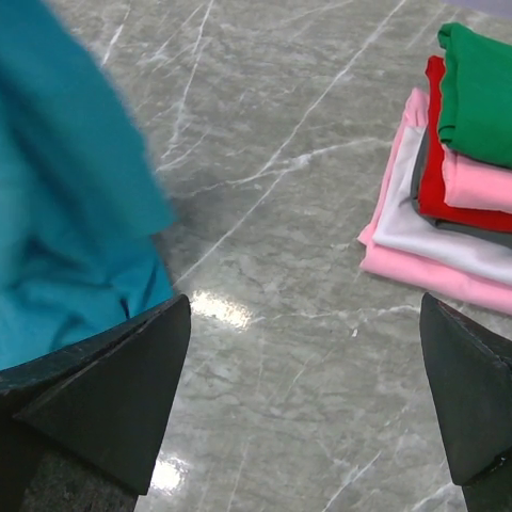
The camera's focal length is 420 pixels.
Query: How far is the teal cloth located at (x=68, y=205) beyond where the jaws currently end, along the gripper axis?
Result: 14.9 centimeters forward.
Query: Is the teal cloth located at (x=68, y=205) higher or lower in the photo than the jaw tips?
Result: In the photo, the teal cloth located at (x=68, y=205) appears higher than the jaw tips.
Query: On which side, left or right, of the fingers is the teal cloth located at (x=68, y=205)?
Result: Left, I think.
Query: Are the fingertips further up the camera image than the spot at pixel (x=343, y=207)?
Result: No.
